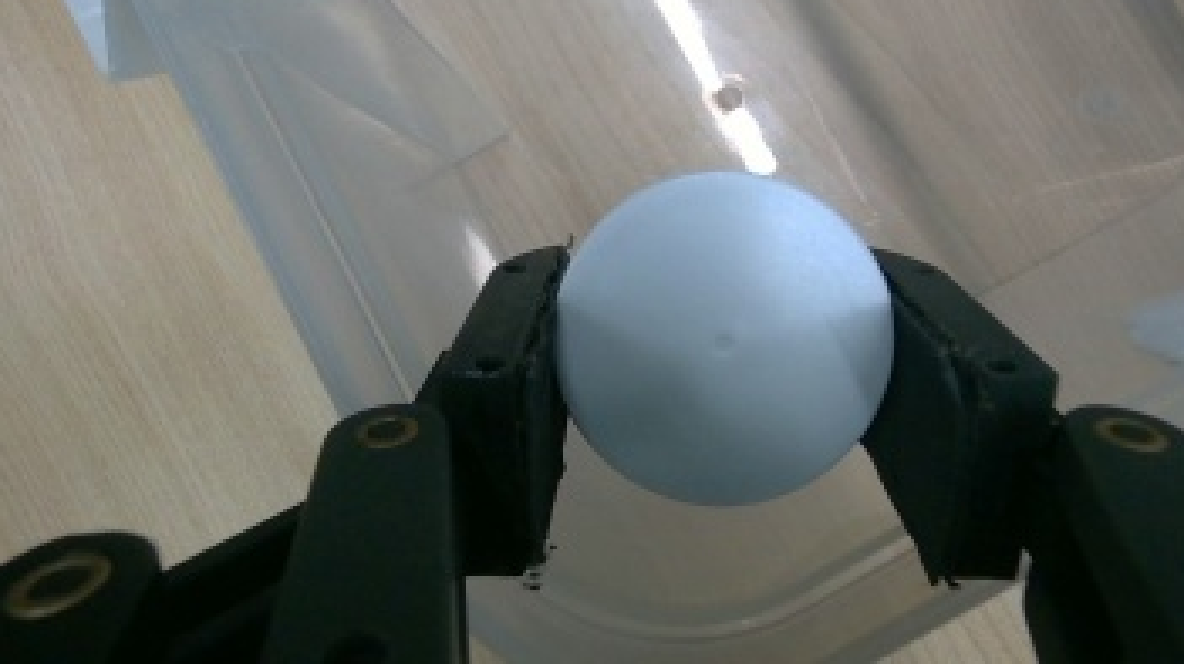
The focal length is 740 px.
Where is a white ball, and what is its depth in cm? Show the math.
Location: (723, 298)
Edges: (558, 338), (892, 338)
Span in the image = 892 - 558 = 334 px
Actual span ≈ 4.0 cm
Depth = focal length * actual span / span in the image = 740 * 4.0 / 334 = 8.9 cm
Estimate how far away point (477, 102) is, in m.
0.185
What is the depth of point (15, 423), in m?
0.185
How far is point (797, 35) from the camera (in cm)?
18.4
